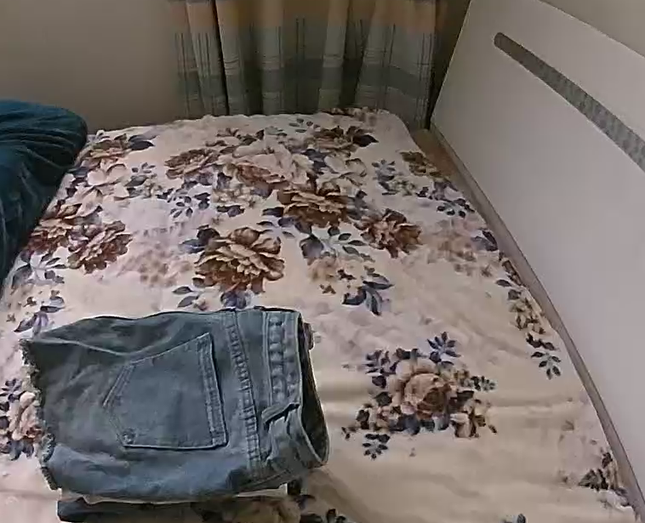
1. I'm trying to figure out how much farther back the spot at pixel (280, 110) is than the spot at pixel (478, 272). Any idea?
0.62 m
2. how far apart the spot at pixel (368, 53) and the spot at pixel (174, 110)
0.63 m
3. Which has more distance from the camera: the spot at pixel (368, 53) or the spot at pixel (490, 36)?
the spot at pixel (368, 53)
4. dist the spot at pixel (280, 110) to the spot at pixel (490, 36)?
0.67 m
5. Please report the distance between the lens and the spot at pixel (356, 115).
1.48 m
